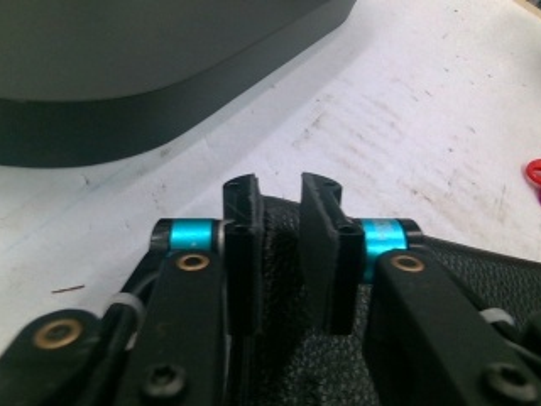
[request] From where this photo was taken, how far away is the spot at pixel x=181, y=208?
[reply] 12.7cm
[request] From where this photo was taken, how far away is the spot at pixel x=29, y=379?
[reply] 4.6cm
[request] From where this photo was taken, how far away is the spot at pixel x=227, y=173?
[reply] 14.2cm
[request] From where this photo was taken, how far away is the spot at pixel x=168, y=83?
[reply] 11.4cm
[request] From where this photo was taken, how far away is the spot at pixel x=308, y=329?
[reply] 9.2cm
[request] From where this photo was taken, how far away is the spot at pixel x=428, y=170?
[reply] 18.6cm
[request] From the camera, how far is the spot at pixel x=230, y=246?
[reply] 7.8cm
